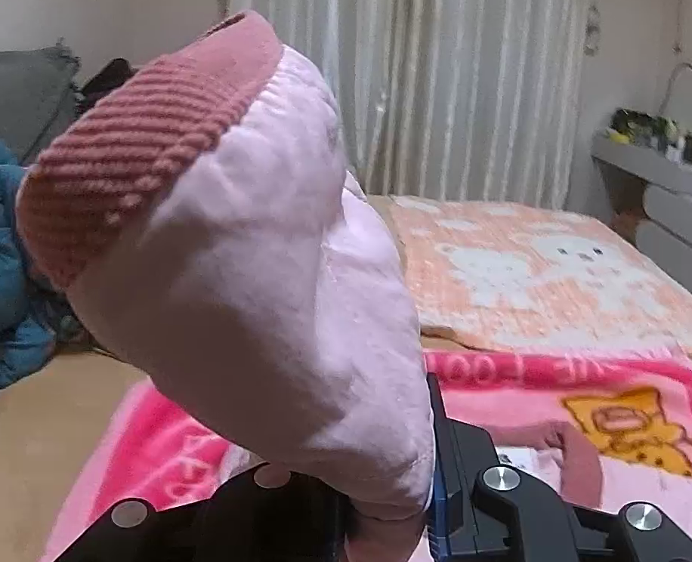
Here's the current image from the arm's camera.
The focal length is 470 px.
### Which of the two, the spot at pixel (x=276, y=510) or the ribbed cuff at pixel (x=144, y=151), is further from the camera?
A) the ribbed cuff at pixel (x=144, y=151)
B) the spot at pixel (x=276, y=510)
B

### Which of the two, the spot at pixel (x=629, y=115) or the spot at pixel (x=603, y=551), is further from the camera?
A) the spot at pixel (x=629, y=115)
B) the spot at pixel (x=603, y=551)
A

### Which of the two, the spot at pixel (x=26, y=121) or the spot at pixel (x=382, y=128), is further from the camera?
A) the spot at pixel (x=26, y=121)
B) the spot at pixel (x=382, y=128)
B

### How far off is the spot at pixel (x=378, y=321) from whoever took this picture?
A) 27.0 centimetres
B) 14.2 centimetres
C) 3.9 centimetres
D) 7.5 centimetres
D

